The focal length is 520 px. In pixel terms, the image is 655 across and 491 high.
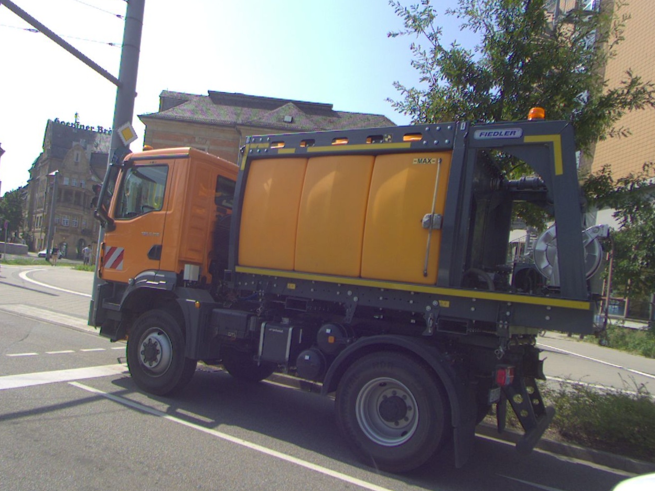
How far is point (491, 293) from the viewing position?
4.43 meters

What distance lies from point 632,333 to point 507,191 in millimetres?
20030

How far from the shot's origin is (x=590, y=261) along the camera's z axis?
4436 millimetres

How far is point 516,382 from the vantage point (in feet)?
15.4

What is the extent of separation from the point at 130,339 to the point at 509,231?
5496 millimetres

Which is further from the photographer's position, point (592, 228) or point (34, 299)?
point (34, 299)

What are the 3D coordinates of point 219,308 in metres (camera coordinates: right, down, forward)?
(-1.30, 0.72, 6.04)

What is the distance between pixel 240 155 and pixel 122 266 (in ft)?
7.63

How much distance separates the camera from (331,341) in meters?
5.04

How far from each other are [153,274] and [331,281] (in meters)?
2.47

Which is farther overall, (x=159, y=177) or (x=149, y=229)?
(x=159, y=177)

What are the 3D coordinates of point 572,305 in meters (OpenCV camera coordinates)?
(1.85, 0.45, 4.14)

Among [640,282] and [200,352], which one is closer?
[200,352]

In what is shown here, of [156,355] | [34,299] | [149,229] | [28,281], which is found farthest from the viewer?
[28,281]

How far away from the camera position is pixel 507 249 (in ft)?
21.4

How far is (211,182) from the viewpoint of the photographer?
21.8ft

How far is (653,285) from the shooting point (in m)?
23.8

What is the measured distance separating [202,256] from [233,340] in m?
1.24

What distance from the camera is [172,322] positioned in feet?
19.7

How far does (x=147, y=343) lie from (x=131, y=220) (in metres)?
1.58

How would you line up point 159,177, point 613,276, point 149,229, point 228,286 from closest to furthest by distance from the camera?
point 613,276
point 149,229
point 228,286
point 159,177

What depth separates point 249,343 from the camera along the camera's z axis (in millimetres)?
5988

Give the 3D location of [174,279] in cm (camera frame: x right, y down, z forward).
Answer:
(-183, 38, 601)
